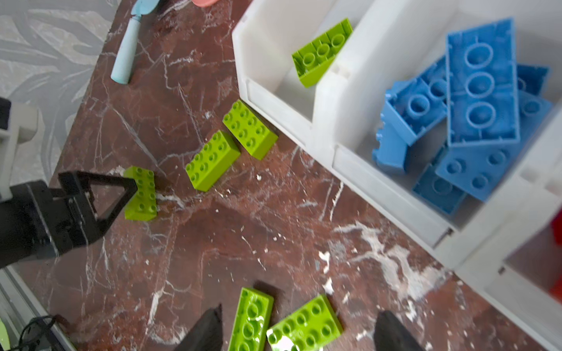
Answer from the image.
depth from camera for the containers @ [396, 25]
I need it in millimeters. Looks like 169mm.
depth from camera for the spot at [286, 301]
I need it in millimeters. Looks like 246mm.
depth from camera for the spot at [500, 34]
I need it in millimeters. Looks like 136mm.
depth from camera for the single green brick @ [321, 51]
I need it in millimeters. Looks like 258mm.
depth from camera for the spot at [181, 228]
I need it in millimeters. Looks like 334mm.
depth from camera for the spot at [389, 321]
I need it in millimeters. Looks like 81mm.
